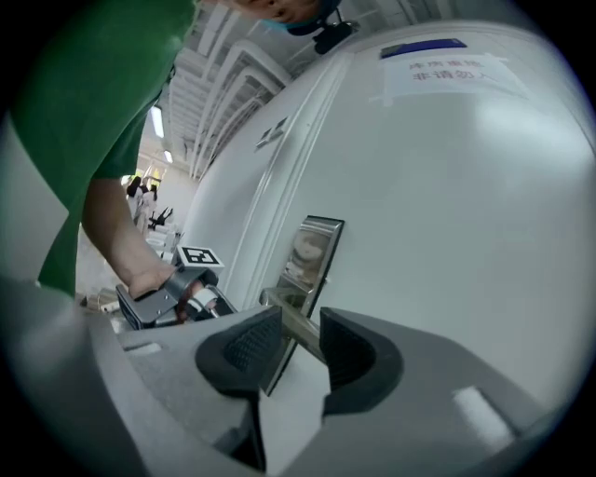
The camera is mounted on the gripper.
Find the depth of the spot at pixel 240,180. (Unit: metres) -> Somewhere near 0.586 metres.
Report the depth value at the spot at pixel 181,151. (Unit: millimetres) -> About 2823 millimetres.
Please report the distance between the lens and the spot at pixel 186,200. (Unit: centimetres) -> Somewhere near 399.5 centimetres.
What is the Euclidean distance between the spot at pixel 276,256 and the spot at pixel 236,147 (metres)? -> ~1.258 metres
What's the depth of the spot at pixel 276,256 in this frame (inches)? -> Estimated at 10.6 inches.
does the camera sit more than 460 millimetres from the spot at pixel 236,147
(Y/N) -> Y
